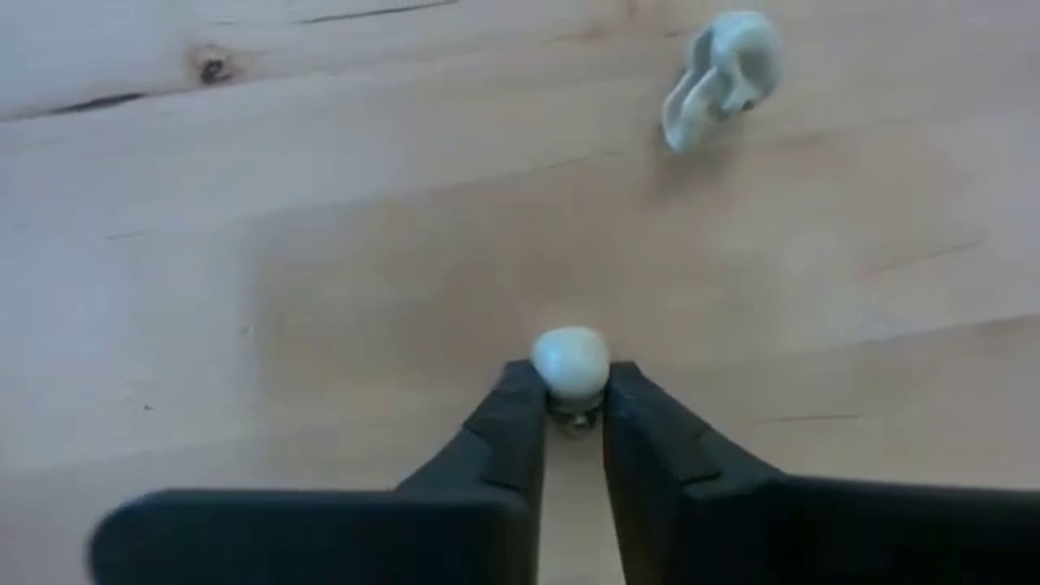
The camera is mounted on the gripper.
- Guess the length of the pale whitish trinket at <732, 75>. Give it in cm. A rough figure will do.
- ~2 centimetres
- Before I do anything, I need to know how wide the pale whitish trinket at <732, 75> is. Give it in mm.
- ~15 millimetres
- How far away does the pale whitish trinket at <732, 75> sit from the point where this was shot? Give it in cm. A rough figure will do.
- ~9 centimetres
